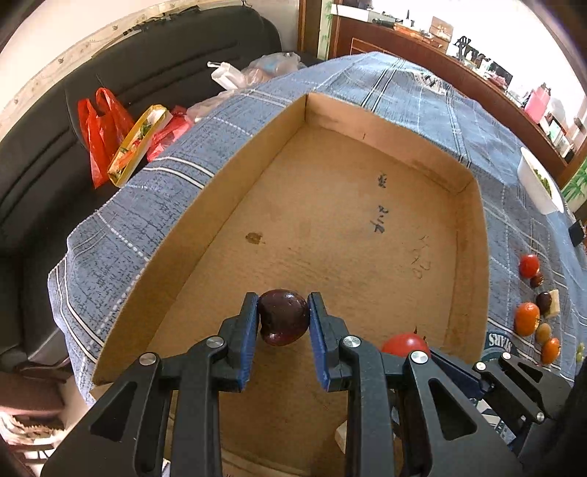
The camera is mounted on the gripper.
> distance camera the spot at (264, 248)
Around 6 inches.
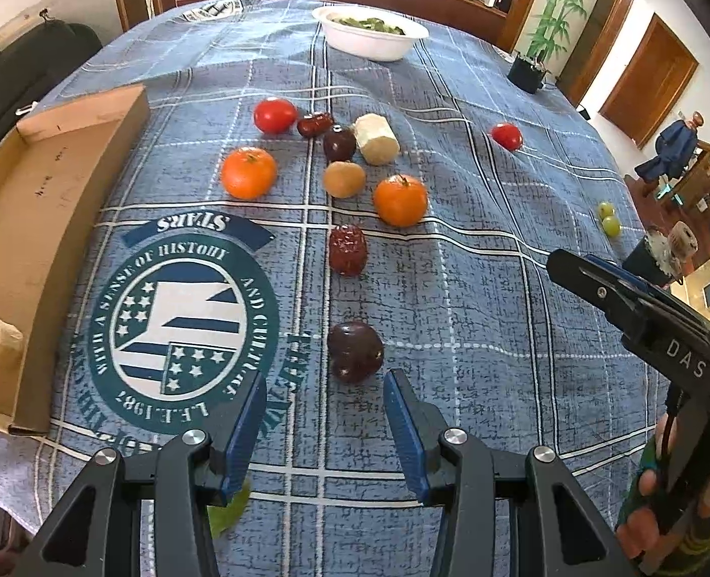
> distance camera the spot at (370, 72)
Around 11 inches.
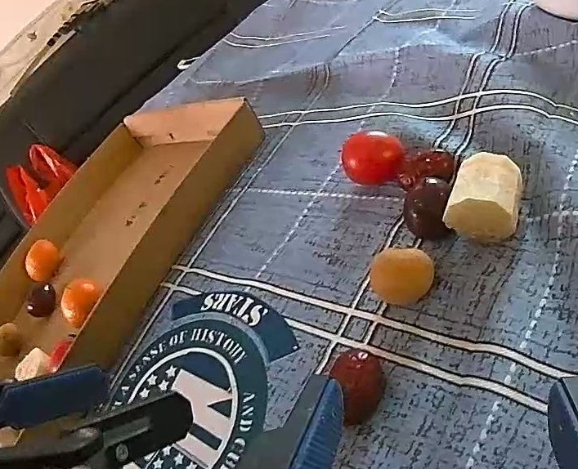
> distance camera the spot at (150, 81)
Around 51 inches.
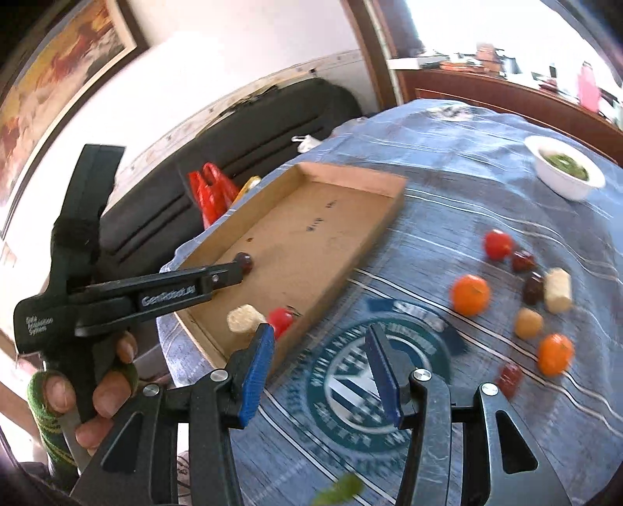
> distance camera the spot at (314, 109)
Around 43 inches.
